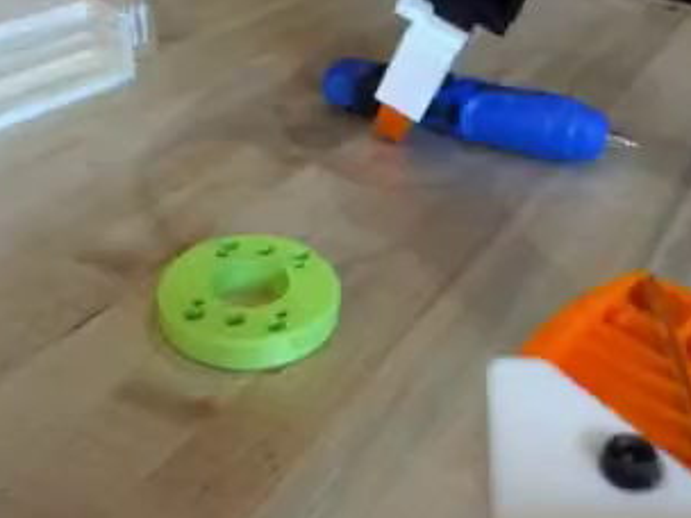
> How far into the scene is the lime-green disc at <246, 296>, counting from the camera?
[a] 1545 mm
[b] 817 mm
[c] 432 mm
c
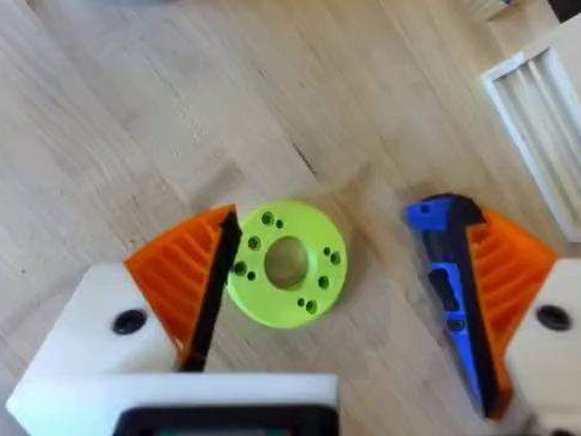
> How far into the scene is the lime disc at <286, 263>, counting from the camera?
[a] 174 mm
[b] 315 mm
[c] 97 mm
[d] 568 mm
b
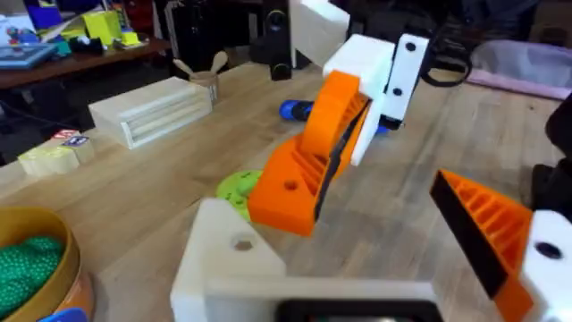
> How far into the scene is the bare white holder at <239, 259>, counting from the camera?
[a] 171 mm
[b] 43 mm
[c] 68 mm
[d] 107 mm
d
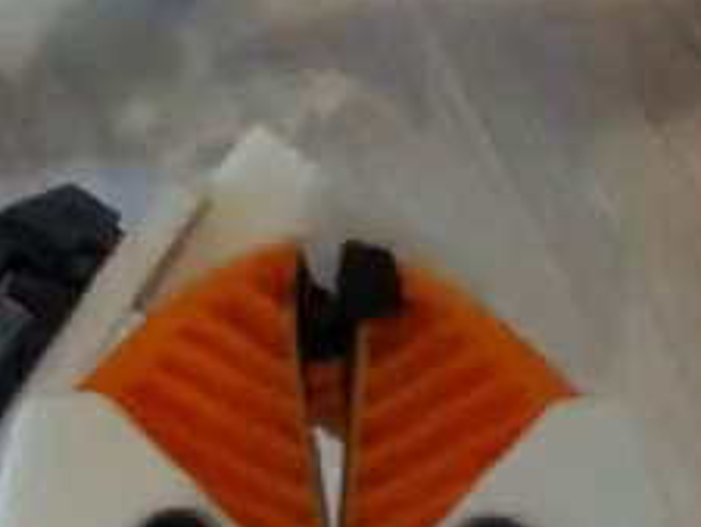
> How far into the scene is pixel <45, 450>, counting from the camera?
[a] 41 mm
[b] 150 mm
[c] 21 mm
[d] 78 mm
b
